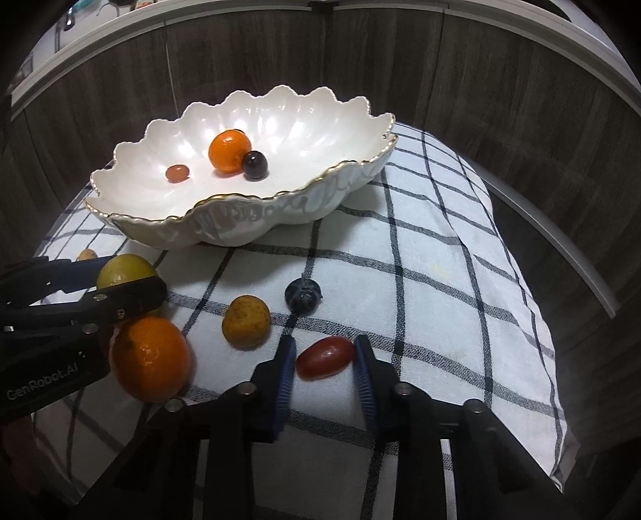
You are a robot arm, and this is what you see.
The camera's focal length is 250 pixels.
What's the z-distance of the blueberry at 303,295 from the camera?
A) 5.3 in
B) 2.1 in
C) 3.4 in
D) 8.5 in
A) 5.3 in
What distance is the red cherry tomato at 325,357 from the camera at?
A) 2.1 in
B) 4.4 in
B) 4.4 in
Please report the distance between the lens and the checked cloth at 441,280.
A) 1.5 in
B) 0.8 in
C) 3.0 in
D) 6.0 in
D) 6.0 in
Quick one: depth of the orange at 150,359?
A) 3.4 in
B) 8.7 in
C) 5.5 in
A) 3.4 in
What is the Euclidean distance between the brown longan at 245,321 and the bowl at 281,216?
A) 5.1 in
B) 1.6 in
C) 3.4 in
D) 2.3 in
D) 2.3 in
